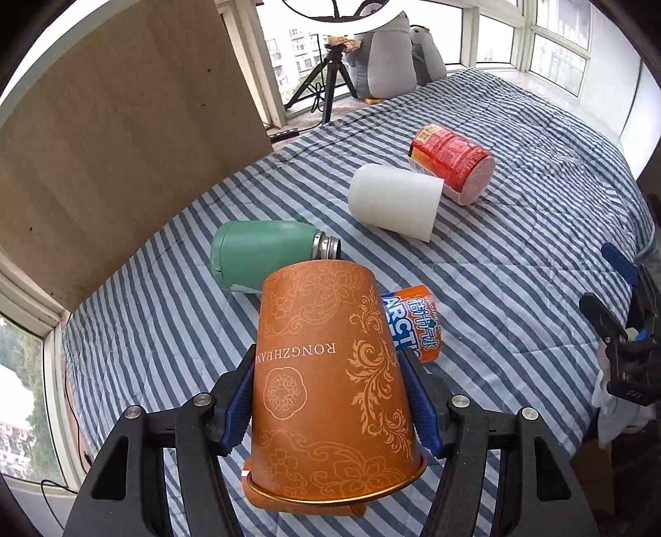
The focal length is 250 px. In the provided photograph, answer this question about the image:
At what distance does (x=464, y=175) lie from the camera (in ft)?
0.82

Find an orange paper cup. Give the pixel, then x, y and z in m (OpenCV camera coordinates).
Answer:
(330, 380), at (0.000, 0.029, 0.071)

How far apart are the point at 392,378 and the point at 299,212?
289 mm

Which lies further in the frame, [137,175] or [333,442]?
[137,175]

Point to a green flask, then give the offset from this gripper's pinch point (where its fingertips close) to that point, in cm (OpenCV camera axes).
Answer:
(265, 255), offset (-6.0, -5.9, 9.7)

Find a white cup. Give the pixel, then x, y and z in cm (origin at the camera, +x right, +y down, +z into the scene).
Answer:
(397, 203), at (6.8, -8.1, 24.7)

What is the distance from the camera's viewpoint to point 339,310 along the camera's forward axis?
0.275 ft

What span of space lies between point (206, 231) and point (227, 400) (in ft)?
1.09

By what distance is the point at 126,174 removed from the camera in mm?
291

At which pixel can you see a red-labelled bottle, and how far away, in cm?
(454, 161), 25.4 cm

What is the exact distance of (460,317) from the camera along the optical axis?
236mm

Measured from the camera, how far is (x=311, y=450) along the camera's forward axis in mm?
60

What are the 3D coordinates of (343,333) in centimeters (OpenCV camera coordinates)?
(0.4, 1.6, 8.0)

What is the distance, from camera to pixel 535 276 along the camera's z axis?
0.24 meters

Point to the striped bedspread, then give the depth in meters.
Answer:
[516,255], 0.257 meters

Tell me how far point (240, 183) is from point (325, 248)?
0.25 meters

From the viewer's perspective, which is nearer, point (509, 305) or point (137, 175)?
point (509, 305)

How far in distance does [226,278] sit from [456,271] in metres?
0.25

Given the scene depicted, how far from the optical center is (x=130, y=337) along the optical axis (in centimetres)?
27.8

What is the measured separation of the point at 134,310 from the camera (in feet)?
0.98

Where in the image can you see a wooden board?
(123, 136)

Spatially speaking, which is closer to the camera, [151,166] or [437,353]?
[437,353]

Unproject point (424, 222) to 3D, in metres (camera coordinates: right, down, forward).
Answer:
(0.094, -0.061, 0.241)
